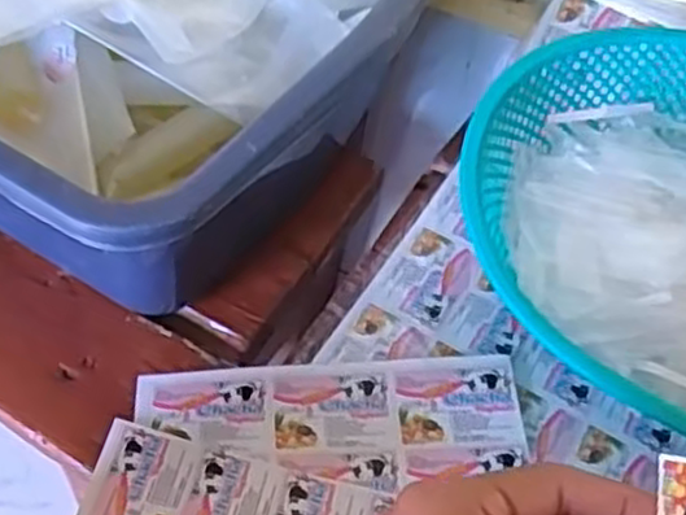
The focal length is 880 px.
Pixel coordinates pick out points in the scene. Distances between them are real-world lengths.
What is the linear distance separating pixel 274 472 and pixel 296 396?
0.046 metres

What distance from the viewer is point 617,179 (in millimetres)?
487

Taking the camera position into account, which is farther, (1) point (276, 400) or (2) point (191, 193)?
(1) point (276, 400)

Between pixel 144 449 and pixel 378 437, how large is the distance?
124 millimetres

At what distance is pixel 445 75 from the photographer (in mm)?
653

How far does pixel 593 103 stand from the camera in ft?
1.746

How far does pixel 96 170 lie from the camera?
1.569ft

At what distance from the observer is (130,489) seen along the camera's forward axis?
1.476 feet

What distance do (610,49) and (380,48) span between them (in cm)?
14.0

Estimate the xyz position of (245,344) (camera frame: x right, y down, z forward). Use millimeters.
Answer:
(-58, 51, 523)

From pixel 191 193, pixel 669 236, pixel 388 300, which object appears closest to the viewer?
pixel 191 193

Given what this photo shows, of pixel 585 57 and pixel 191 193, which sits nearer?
pixel 191 193

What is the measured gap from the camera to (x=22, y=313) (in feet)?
1.711

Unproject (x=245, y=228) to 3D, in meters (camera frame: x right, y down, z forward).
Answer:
(-0.061, -0.018, 0.546)

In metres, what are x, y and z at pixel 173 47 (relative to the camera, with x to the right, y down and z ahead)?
(-0.094, -0.116, 0.473)

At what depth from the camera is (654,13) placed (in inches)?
23.50

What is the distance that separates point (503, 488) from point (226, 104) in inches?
11.27

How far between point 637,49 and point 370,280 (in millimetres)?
202

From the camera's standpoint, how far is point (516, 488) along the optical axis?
301mm

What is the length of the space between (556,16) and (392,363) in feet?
0.901

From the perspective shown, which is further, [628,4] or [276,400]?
[628,4]

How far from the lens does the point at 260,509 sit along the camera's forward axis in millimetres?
450

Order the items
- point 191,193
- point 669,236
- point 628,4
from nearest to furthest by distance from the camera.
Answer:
point 191,193 → point 669,236 → point 628,4
